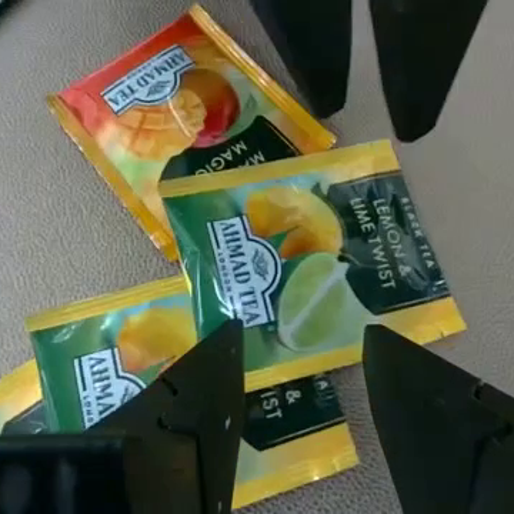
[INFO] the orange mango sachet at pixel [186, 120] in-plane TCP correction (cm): left by 3.6, up by 4.7
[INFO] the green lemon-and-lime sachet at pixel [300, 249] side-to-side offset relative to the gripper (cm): left by 0.1
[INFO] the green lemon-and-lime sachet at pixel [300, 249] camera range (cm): 13.0
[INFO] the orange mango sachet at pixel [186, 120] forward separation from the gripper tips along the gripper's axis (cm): 5.6
